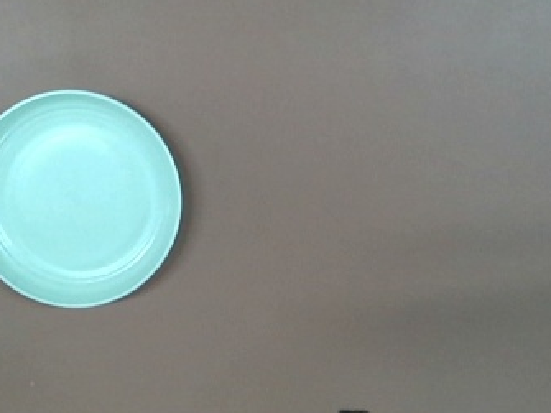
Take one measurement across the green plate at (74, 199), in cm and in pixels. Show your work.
Real size ≈ 19.9 cm
Opposite edges: (73, 91), (73, 308)
Size in pixels = 308 − 91 = 217 px
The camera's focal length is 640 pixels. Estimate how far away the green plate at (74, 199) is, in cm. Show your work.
Depth = focal length × real size ÷ size in pixels = 640 × 19.9 ÷ 217 = 58.7 cm
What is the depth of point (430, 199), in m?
0.596
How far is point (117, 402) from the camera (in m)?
0.627
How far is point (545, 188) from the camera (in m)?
0.592
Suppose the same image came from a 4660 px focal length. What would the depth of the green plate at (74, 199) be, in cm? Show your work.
Depth = focal length × real size ÷ size in pixels = 4660 × 19.9 ÷ 217 = 427.3 cm
